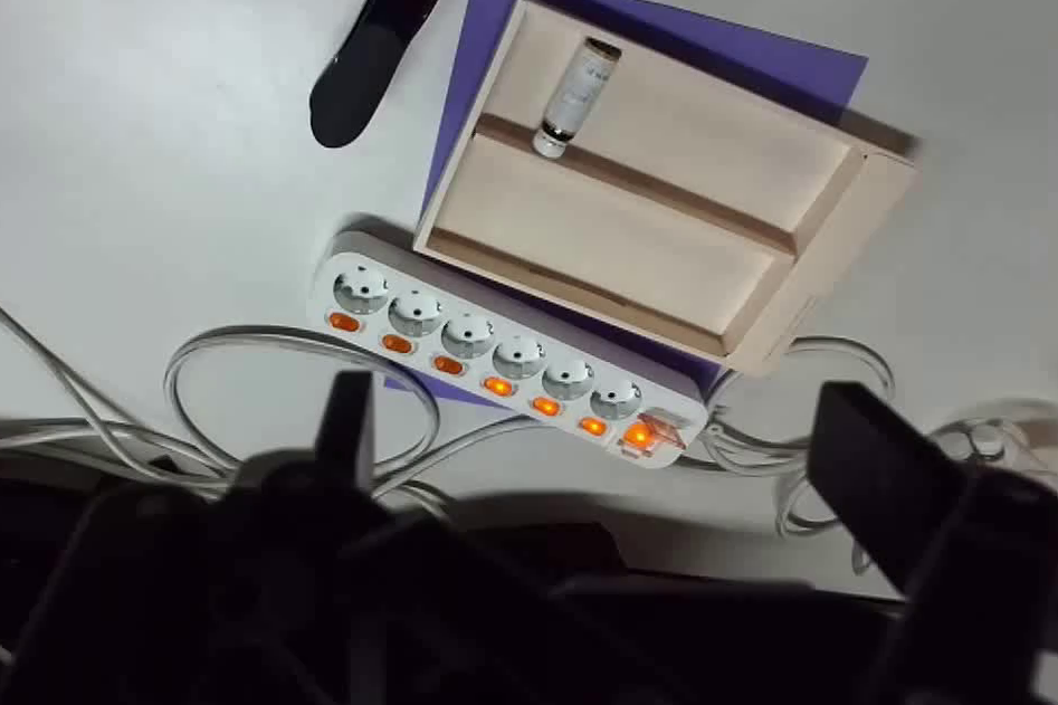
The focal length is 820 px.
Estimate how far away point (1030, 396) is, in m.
0.664
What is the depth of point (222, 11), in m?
0.505
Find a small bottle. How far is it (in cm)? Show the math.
Location: (597, 55)
Endpoints: (542, 156), (604, 43)
Apparent size = sqrt((604 - 542)**2 + (156 - 43)**2) = 129 px
True size ~ 7.9 cm
Distance from the camera = focal length * true size / apparent size = 820 * 7.9 / 129 = 50.2 cm
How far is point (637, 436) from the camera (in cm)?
64.9
